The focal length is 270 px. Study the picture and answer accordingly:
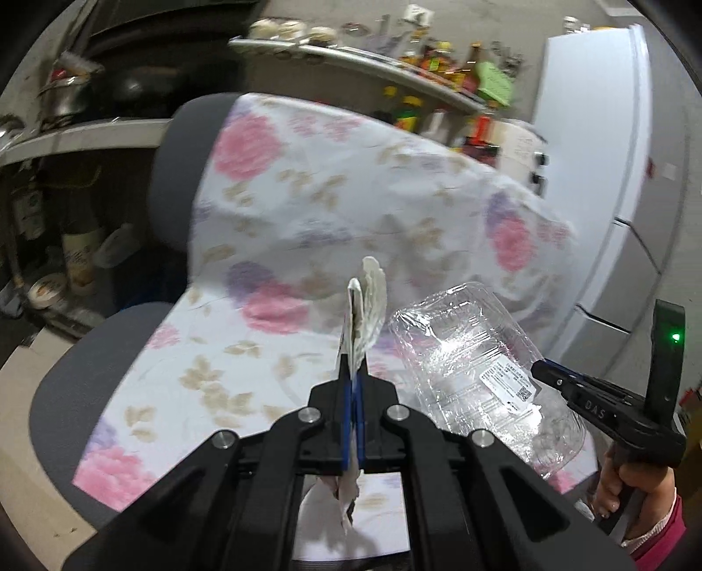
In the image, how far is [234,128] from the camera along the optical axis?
0.327m

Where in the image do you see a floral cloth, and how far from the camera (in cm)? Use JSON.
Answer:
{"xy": [329, 185], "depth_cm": 36.4}

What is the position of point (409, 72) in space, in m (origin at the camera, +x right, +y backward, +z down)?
(0.171, -0.568, -0.646)

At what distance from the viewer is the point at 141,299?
0.702 meters

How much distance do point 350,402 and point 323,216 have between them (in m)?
0.324

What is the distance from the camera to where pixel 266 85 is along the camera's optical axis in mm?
631

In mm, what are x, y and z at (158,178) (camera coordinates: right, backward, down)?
(-304, -319, -186)

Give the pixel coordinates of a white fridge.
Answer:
(614, 176)

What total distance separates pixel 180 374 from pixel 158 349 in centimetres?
5.4

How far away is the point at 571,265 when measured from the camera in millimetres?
464

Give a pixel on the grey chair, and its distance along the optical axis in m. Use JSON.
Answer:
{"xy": [171, 176], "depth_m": 0.322}

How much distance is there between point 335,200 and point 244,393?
28.3 centimetres

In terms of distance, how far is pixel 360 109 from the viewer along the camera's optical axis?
694 mm

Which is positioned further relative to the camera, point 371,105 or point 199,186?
point 371,105

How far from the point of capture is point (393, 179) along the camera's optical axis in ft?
1.225

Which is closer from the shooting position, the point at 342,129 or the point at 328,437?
the point at 328,437

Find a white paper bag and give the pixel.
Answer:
(364, 308)

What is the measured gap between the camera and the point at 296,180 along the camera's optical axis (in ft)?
1.171

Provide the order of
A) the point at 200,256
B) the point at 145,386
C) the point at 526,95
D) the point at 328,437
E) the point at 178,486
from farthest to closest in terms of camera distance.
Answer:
1. the point at 526,95
2. the point at 200,256
3. the point at 145,386
4. the point at 328,437
5. the point at 178,486

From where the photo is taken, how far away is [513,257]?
1.490 ft

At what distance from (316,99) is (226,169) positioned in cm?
54.2
